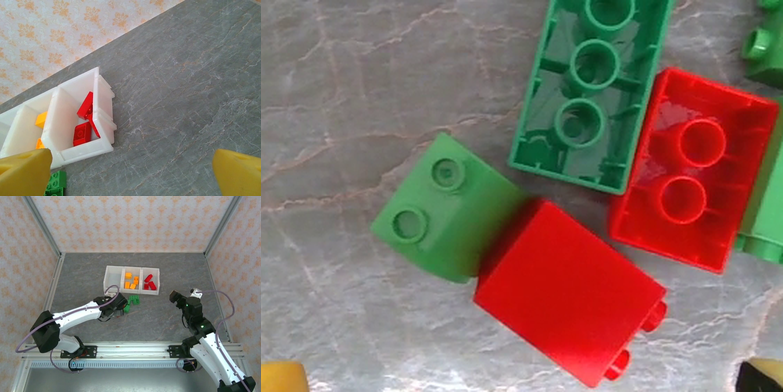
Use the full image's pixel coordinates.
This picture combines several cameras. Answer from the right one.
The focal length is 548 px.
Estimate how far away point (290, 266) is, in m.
0.168
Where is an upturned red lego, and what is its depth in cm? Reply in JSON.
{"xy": [693, 188], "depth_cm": 14.6}
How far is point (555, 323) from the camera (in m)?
0.139
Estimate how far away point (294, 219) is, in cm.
16.7
